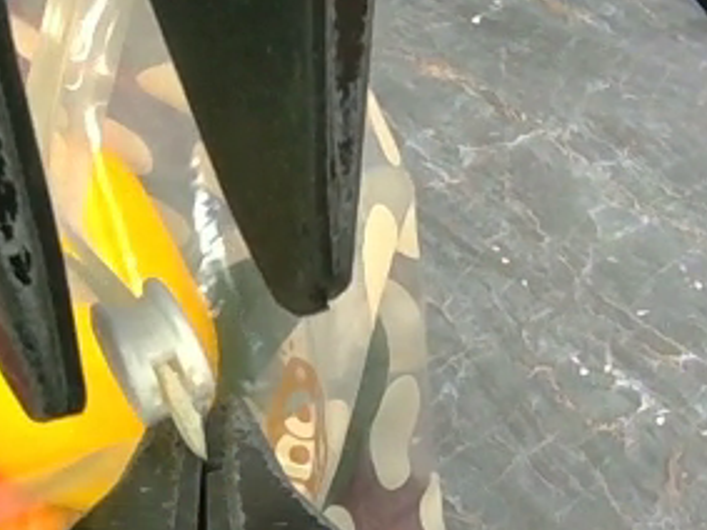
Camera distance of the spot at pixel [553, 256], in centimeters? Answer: roughly 45.4 cm
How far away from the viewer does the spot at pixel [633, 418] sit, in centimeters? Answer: roughly 39.5 cm
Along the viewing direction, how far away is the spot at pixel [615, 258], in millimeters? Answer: roughly 457 mm
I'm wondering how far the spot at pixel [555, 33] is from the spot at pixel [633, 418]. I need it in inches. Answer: roughly 10.0 in
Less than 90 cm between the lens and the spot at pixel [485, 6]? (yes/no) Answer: yes
